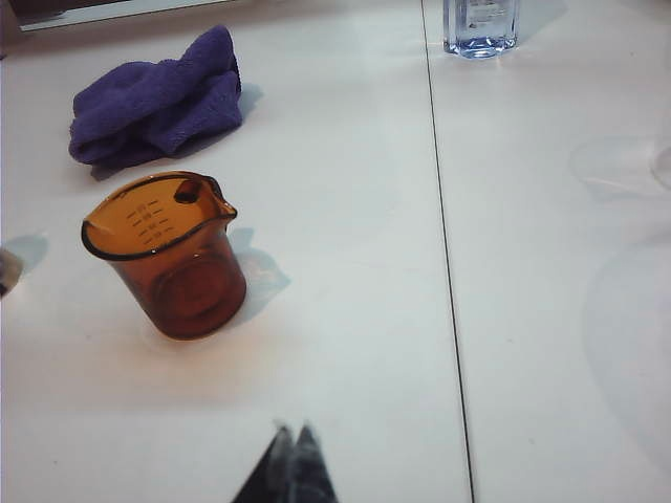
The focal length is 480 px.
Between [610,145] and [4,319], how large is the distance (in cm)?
36.7

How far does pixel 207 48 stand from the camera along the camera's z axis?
1.171 feet

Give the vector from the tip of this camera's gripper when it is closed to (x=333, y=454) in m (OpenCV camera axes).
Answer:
(0.006, 0.041, 0.087)

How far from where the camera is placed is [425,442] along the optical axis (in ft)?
0.593

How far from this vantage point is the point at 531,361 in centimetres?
19.8

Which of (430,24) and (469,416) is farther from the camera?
(430,24)

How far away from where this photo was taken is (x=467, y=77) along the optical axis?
383mm

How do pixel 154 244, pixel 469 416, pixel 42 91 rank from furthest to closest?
pixel 42 91, pixel 154 244, pixel 469 416

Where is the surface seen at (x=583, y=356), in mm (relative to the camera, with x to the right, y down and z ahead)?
(99, 44, 196)

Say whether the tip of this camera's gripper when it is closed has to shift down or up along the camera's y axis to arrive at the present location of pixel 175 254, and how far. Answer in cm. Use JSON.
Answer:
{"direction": "up", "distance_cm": 3.6}

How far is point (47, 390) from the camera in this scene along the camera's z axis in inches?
8.86

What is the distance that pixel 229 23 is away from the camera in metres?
0.567

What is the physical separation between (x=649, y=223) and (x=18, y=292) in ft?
1.140

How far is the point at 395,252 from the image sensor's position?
256mm

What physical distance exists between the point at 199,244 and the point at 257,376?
2.51 inches

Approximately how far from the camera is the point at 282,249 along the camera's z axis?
10.66 inches

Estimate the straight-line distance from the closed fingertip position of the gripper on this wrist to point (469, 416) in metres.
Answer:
0.111

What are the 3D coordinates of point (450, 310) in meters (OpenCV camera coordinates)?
(0.051, 0.028, 0.223)

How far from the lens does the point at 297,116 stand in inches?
14.94

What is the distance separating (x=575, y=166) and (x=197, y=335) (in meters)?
0.233

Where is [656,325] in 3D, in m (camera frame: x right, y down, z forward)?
(0.133, 0.032, 0.201)

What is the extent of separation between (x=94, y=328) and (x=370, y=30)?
385 millimetres

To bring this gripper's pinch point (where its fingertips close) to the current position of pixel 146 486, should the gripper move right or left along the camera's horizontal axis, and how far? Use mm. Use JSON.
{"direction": "left", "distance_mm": 66}

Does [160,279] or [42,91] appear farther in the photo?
[42,91]

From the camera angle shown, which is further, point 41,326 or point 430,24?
point 430,24

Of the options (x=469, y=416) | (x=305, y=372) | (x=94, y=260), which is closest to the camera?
(x=469, y=416)

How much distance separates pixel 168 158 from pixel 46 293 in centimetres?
13.5
